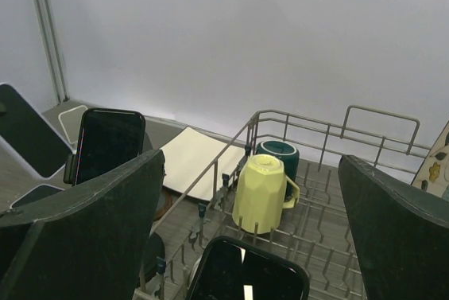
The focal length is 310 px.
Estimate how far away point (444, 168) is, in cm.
48.9
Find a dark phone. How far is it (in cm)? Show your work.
Position in the image: (29, 135)
Edge pixels: (9, 147), (40, 116)
Size in the image = sqrt((40 - 9)^2 + (147 - 116)^2) = 44 px
Actual size: about 6.1 cm
Distance = focal length * actual size / size in the image = 310 * 6.1 / 44 = 43.0 cm
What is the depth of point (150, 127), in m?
0.848
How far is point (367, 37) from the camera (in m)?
0.659
